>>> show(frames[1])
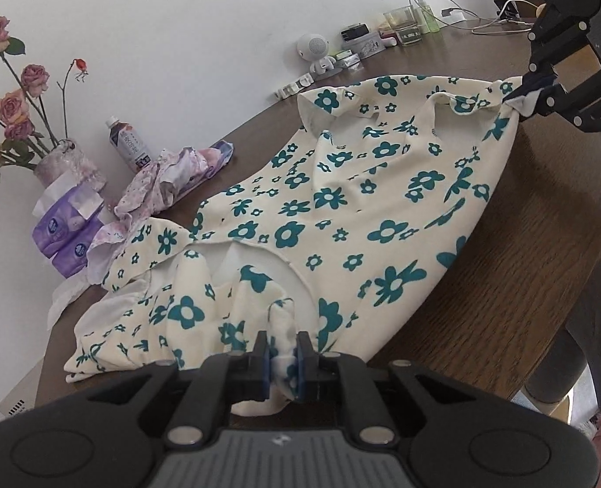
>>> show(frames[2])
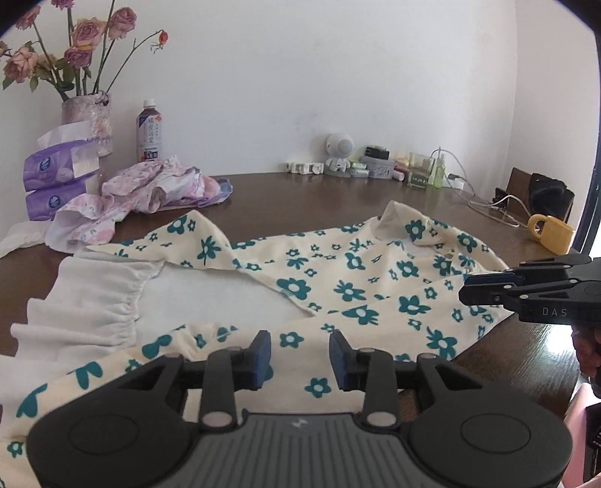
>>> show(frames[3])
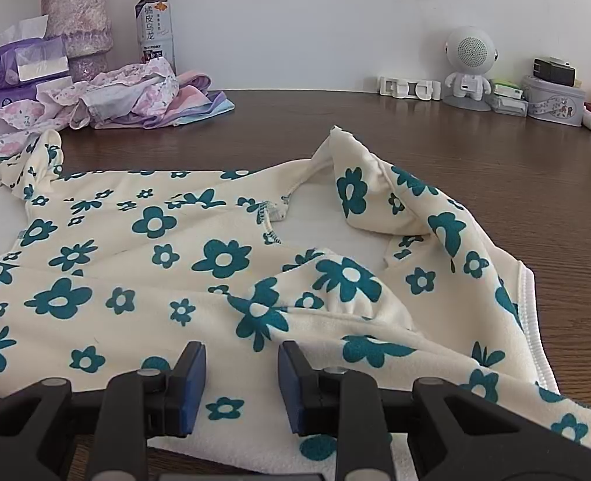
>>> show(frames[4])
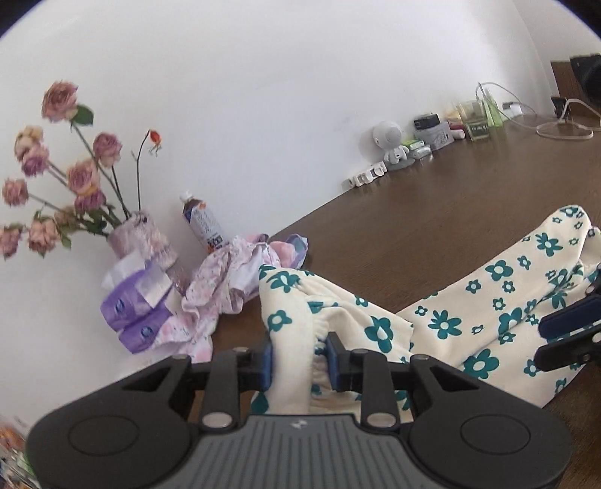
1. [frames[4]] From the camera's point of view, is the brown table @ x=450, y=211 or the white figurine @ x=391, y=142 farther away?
The white figurine.
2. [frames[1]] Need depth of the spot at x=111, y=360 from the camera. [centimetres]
23.1 cm.
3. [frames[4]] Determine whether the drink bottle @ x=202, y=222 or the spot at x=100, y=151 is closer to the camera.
The spot at x=100, y=151.
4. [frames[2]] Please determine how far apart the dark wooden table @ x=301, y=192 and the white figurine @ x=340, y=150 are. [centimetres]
28.2 cm.
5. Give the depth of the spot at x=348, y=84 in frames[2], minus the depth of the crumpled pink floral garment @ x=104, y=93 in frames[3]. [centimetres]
22.9 cm.
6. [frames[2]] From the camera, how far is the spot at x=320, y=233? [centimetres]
35.1 cm.
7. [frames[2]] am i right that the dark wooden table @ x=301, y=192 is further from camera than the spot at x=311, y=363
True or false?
True.
